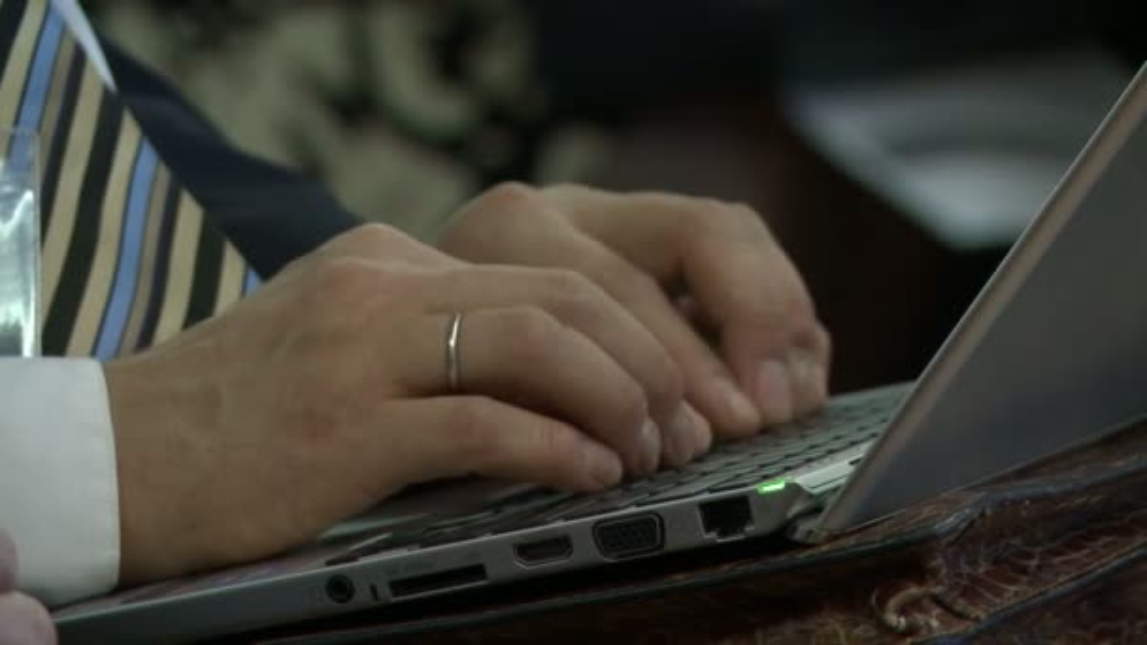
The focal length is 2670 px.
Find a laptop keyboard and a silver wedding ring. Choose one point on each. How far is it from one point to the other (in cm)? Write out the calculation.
Laptop keyboard: pixel (666, 485), depth ≈ 65.7 cm
Silver wedding ring: pixel (453, 353), depth ≈ 65.8 cm
Offset across the image ≈ 6.2 cm
Depth offset = 65.8 - 65.7 = 0.1 cm
Total distance = √(offset across the image² + depth offset²) = √(6.2² + 0.1²) = 6.2 cm
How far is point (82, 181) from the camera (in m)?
0.80
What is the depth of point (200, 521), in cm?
65.3
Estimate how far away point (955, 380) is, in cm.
56.8
